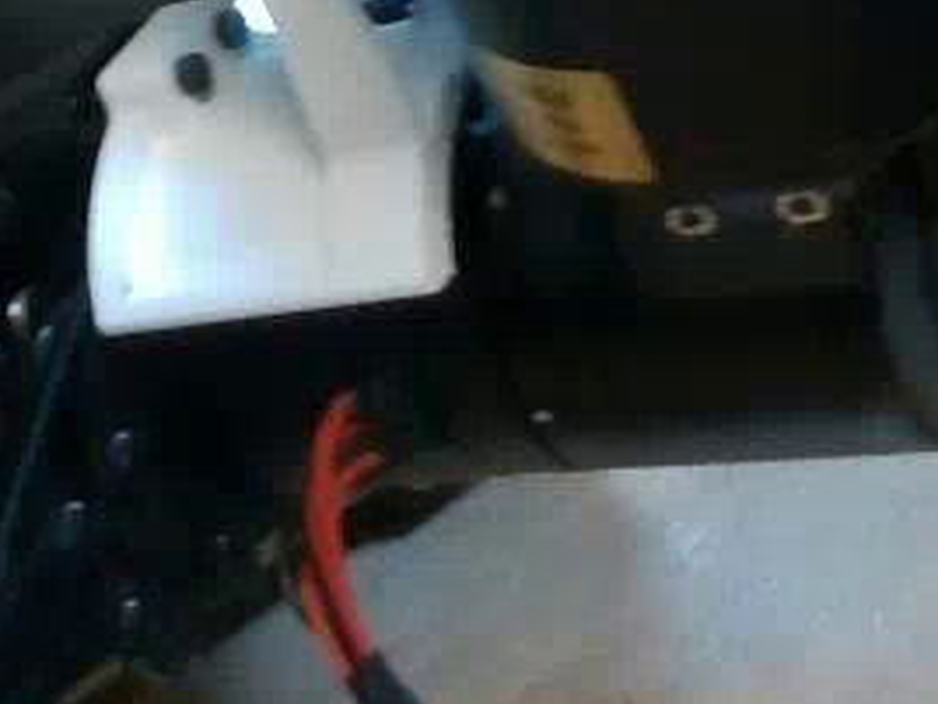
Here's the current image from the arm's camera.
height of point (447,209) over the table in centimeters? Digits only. 19.0
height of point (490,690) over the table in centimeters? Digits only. 0.0
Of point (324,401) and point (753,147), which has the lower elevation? point (324,401)
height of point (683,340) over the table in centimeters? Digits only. 18.1
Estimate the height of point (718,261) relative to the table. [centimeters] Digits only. 19.4
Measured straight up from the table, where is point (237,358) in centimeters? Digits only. 16.3
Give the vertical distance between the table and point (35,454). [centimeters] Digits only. 15.8
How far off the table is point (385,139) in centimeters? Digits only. 19.5
